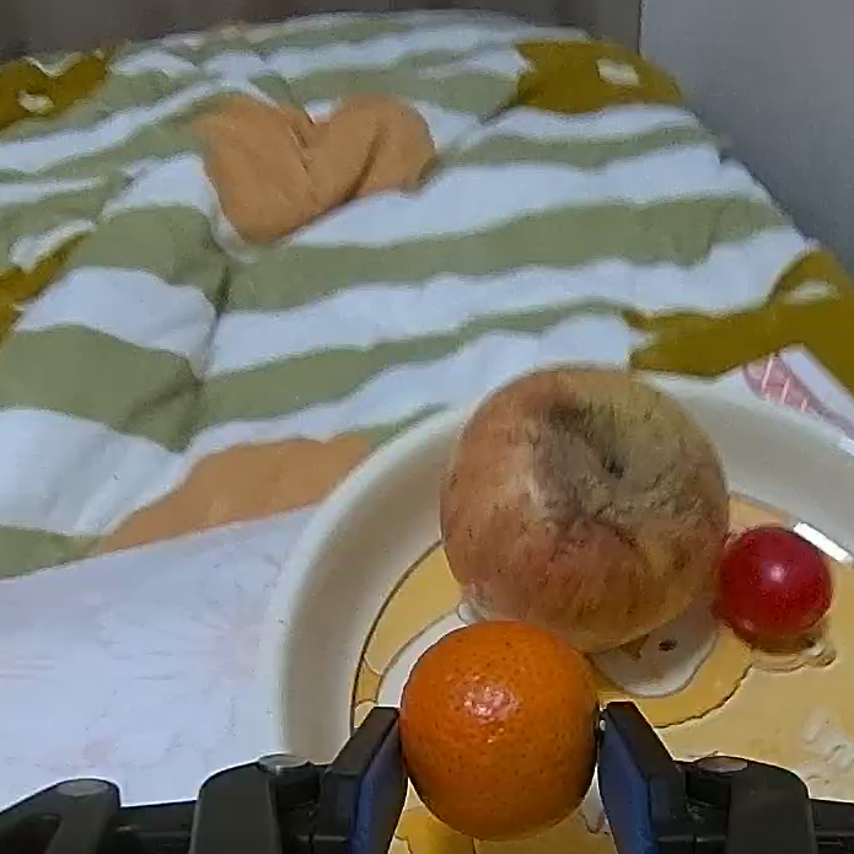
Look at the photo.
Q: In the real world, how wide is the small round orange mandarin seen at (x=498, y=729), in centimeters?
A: About 3.0 centimeters.
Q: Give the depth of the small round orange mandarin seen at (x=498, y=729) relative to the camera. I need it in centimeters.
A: About 13.4 centimeters.
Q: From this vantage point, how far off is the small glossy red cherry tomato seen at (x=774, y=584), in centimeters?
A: About 23.6 centimeters.
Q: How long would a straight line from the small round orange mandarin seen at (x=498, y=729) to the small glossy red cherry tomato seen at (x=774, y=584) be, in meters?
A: About 0.126 meters.
